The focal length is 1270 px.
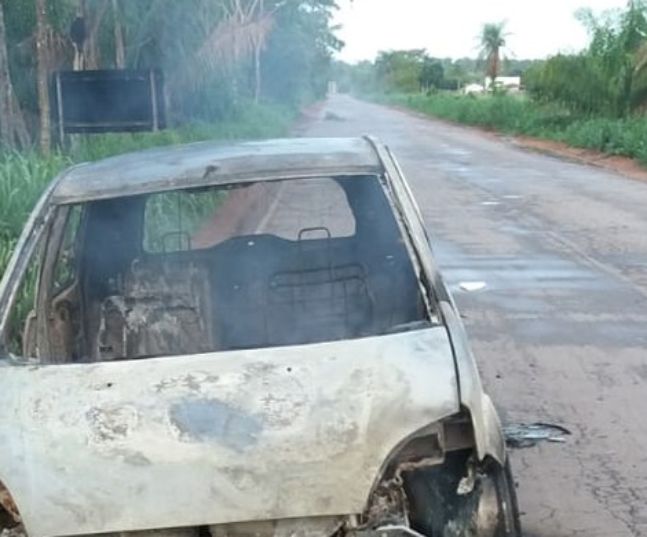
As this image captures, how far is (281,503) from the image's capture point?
11.7 ft

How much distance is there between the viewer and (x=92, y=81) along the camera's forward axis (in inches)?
473

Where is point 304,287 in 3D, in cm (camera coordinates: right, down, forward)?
(-8, 8, 561)

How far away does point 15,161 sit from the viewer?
1146 cm

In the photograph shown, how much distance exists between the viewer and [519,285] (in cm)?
1158

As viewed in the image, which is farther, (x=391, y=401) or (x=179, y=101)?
(x=179, y=101)

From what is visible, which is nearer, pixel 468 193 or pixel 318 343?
pixel 318 343

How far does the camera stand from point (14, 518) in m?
3.81

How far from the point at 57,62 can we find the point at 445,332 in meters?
20.7

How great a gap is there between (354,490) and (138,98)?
8885mm

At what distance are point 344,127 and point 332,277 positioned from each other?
52.6m

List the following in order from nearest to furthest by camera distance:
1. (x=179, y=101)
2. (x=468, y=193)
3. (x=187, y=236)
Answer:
(x=187, y=236) < (x=468, y=193) < (x=179, y=101)

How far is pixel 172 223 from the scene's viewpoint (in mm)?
13910

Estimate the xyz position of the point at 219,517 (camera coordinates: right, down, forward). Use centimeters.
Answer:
(-29, 71, 356)

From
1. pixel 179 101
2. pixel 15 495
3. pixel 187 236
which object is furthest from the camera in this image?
pixel 179 101

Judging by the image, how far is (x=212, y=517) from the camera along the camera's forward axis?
3.55m

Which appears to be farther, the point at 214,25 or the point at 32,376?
the point at 214,25

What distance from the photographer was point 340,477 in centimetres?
362

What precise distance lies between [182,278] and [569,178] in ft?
68.8

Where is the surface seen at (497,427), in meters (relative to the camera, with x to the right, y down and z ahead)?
(0.58, 0.53, 4.22)

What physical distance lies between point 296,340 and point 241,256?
0.67 metres

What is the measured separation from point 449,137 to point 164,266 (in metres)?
42.2

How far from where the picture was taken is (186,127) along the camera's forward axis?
29.4 m
